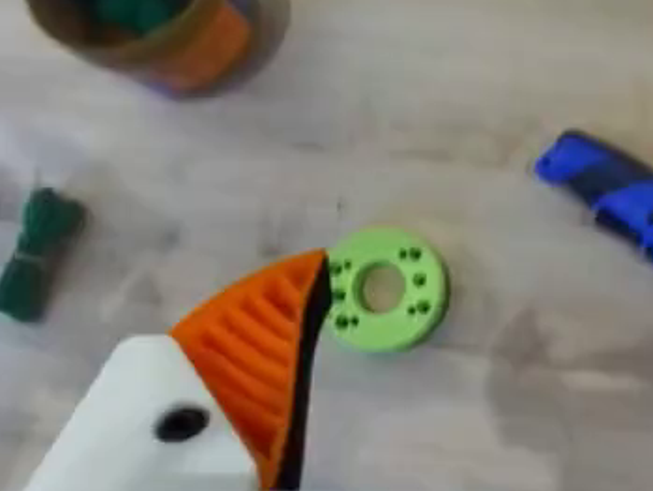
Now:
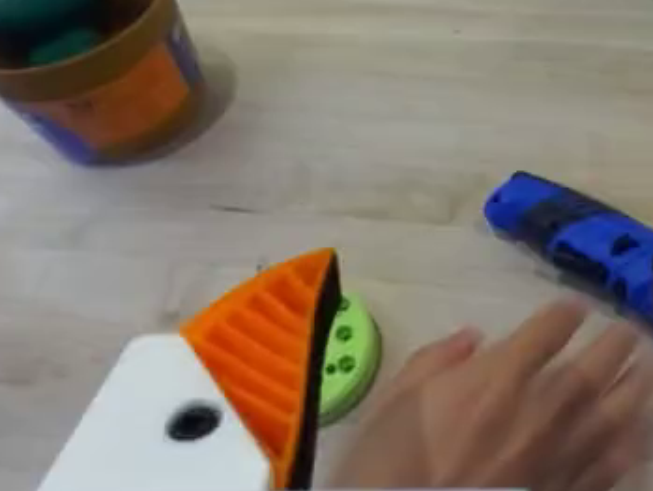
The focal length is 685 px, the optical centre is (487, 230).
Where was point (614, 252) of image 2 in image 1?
moved
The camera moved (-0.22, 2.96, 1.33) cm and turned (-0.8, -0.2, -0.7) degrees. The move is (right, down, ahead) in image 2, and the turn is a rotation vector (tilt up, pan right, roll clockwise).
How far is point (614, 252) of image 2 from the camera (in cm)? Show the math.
Same point in image 1: it moved, so can't triangulate
Estimated depth ≈ 39.5 cm
